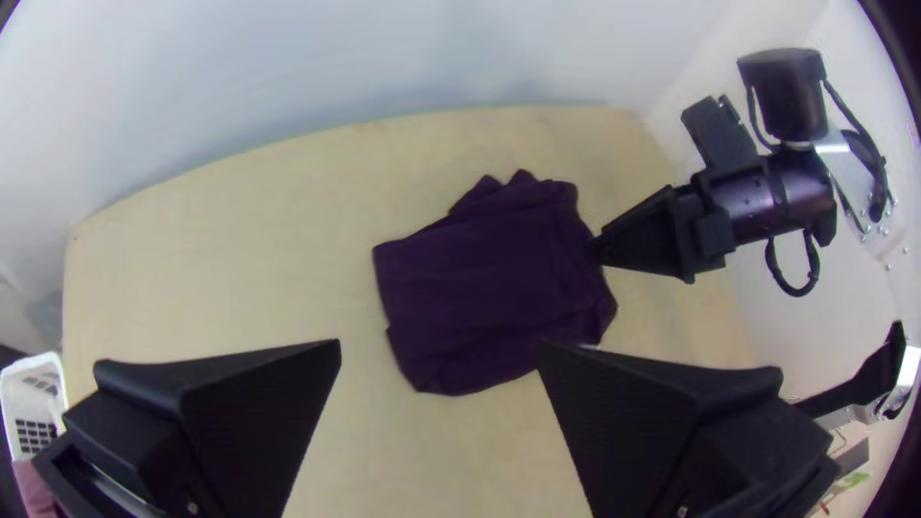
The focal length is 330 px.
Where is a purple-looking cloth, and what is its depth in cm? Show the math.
Location: (494, 287)
Endpoints: (460, 200), (521, 375)
Size in pixels = √((521 - 460)² + (375 - 200)²) = 185 px
True size ≈ 22.8 cm
Distance from the camera = focal length · true size / size in pixels = 330 · 22.8 / 185 = 40.7 cm
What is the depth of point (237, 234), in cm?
36.9
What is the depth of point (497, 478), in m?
0.312
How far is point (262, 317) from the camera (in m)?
0.338
